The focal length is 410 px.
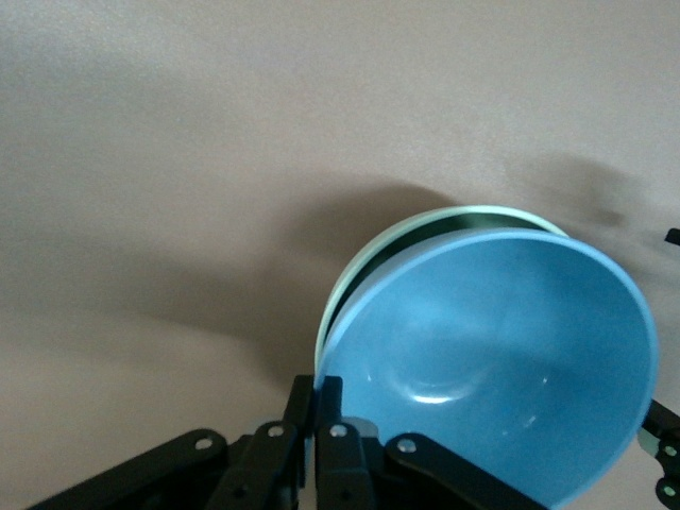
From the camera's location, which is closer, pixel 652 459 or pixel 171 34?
pixel 171 34

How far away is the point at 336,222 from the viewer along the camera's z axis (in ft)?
0.687

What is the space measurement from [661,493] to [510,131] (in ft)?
0.616

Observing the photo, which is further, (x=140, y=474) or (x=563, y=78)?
(x=563, y=78)

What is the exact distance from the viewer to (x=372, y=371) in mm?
191

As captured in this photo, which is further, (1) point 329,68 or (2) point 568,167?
(2) point 568,167

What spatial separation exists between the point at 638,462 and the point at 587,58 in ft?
0.857

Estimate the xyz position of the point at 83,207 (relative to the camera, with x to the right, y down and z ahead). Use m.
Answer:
(-0.122, -0.024, 0.192)

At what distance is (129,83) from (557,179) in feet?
0.702

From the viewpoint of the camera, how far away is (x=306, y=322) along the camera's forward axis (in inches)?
8.76

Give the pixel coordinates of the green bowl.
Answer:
(367, 269)

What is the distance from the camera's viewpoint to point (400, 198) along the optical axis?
0.688 ft

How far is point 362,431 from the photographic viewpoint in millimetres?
145

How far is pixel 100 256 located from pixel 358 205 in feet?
0.423

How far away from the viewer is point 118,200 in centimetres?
19.3

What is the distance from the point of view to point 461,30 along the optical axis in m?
0.190

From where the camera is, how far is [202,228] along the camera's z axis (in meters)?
0.202

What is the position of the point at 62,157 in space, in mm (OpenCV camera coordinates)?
(-127, -46, 185)
